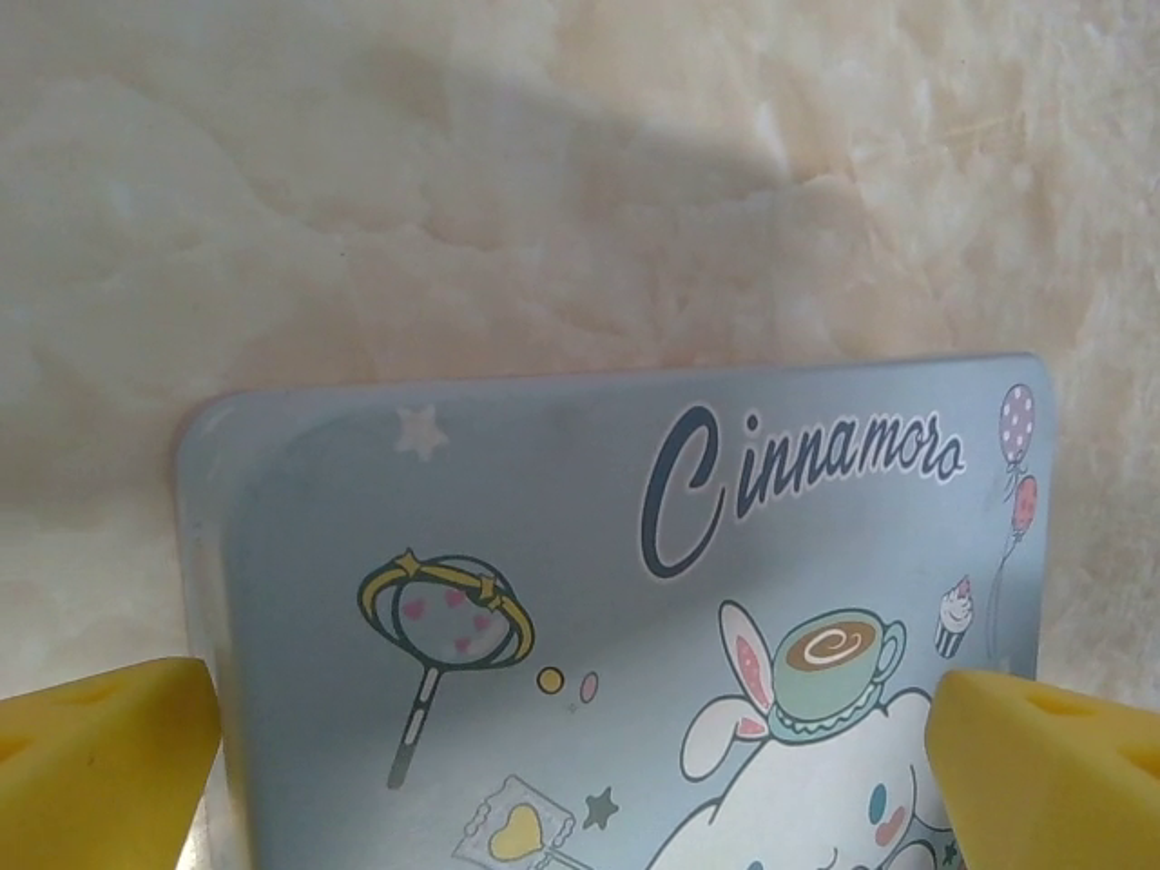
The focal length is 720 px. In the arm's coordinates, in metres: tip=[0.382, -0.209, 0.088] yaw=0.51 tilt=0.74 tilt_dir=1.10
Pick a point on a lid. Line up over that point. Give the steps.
Lid: pixel (599, 544)
Going straight down, the gripper lands at: (574, 701)
Offset right in the picture ≈ 0.001 m
Offset up in the picture ≈ 0.021 m
Picture right, in the arm's axes = (cos(yaw), sin(yaw)) = (cos(0.51), sin(0.51)) = (0.873, 0.488)
Picture up, in the arm's axes = (-sin(yaw), cos(yaw)) = (-0.488, 0.873)
Move = offset right × picture right + offset up × picture up = 0.001 × (0.873, 0.488) + 0.021 × (-0.488, 0.873) = (-0.009, 0.019) m
Target = tip + move = (0.382, -0.209) + (-0.009, 0.019) = (0.373, -0.190) m
Distance to move = √((-0.009)² + 0.019²) = 0.021 m
Already lined up (within 0.02 m)? 0.021 ≥ 0.02, so no
